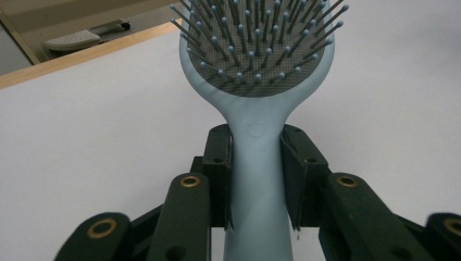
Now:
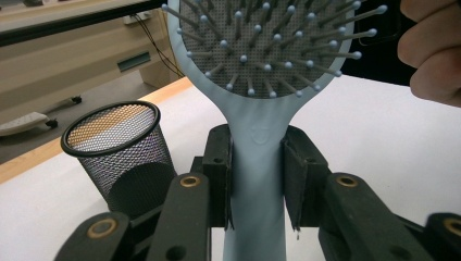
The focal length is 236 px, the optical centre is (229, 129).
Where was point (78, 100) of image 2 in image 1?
[127, 27]
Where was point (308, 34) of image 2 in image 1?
moved
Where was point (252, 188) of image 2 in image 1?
moved
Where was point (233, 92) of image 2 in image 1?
moved
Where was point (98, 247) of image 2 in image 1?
on the gripper
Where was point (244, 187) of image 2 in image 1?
moved
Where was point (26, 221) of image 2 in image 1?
[154, 74]
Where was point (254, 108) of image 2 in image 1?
moved
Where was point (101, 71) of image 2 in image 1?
out of view
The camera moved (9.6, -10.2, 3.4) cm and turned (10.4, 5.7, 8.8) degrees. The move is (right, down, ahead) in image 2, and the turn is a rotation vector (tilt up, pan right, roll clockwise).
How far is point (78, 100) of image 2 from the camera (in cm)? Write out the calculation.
Same point in image 1: (127, 27)
Lens distortion: small
Without the rotation = (127, 27) rotated by (-10.4, -5.7, -8.8) degrees = (93, 89)
Disparity in x = 93 - 78 = 15 px
Pixels from centre = 93 - 229 = -136 px
Depth = (focal length * move right - pixels from centre * move ahead) / disparity = (236 * 9.6 - (-136) * 3.4) / 15 = (2265.6 - (-462.4)) / 15 = 2728 / 15 = 181.9 cm
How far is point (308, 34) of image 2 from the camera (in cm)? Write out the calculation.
Same point in image 1: it moved, so can't triangulate
Estimated depth: about 7.7 cm
